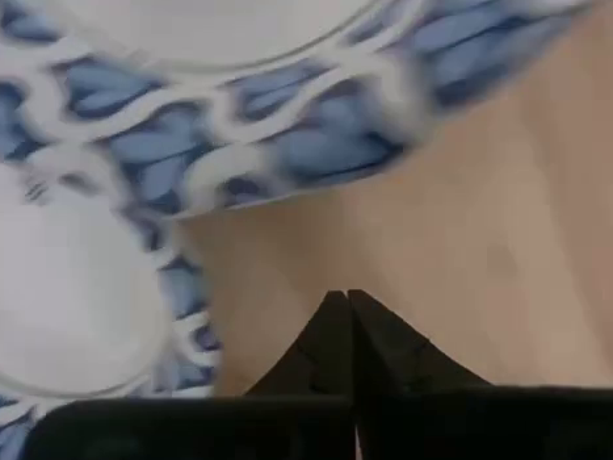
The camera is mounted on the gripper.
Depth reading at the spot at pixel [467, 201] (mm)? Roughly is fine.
I'd estimate 167 millimeters.
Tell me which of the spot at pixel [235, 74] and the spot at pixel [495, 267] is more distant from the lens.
That would be the spot at pixel [495, 267].
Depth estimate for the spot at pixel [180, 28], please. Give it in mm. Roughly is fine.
About 151 millimeters.
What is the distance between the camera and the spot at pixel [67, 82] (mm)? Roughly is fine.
It's about 155 millimeters away.
